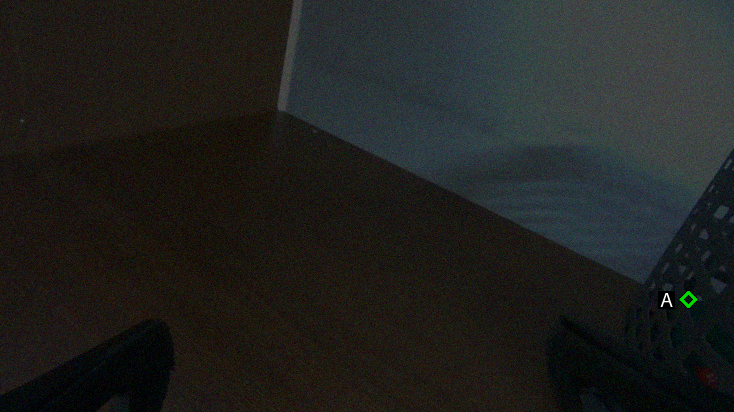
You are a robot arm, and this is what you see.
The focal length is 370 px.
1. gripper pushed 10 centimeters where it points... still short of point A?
Yes
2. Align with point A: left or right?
Right
